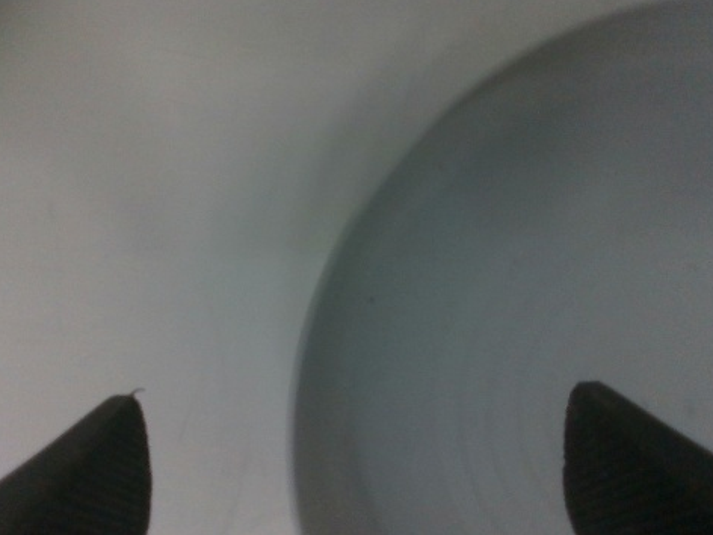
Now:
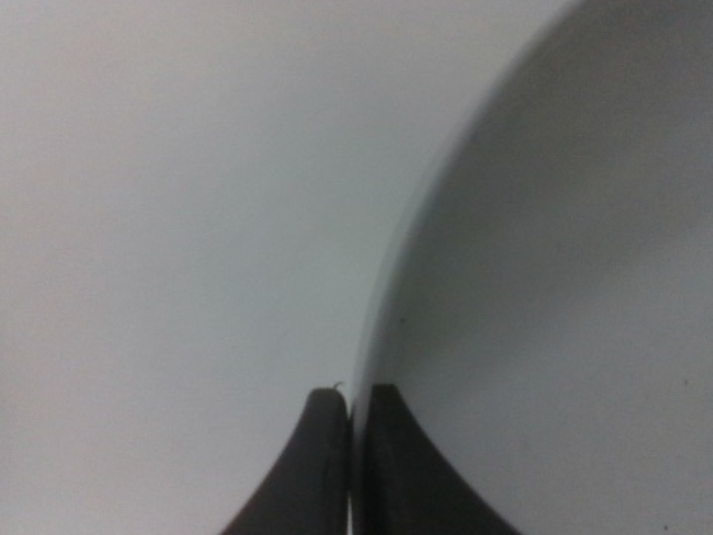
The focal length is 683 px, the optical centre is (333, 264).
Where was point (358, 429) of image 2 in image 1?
on the gripper
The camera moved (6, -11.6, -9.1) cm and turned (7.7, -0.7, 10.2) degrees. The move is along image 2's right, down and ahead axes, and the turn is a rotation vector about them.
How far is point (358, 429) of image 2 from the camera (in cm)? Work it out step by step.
Match in image 1: it moves with the camera, so can't triangulate
Depth: about 11.3 cm
